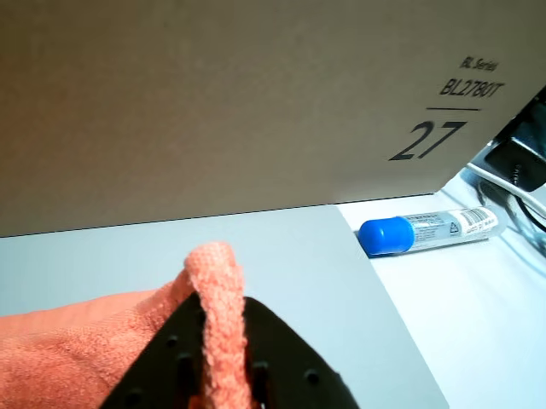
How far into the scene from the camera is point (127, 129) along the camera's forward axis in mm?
128

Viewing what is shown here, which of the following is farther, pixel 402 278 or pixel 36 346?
pixel 402 278

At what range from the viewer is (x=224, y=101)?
0.425ft

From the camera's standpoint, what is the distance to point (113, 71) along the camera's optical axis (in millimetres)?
107

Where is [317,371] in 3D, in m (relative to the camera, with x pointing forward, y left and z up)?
(0.080, -0.018, -0.040)

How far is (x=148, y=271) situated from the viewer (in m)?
0.171

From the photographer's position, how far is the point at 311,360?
3.30 inches

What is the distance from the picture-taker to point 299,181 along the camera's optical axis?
196 mm

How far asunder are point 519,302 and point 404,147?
0.488 feet

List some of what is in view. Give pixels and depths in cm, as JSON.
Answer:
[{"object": "cloth", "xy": [217, 299], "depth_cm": 11.3}, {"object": "white worktop", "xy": [461, 332], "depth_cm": 19.3}]

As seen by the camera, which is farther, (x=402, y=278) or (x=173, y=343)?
(x=402, y=278)

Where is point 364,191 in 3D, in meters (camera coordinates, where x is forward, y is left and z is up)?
(0.230, -0.090, 0.025)

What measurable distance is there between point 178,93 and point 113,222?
0.094 m

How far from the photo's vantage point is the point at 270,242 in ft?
0.654

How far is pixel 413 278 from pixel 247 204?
0.421 ft

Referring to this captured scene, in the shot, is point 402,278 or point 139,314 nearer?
point 139,314

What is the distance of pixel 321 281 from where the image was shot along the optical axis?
0.624ft
